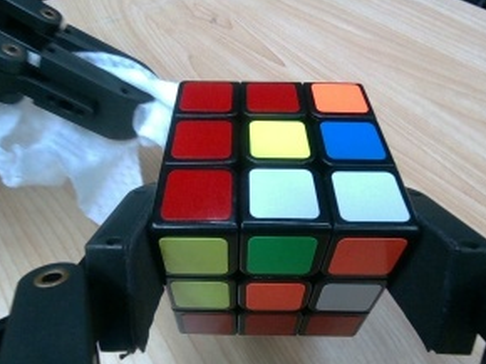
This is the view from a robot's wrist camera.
The multicoloured puzzle cube appears at a camera distance of 3 inches.
Measured across, the multicoloured puzzle cube comes to 2 inches.
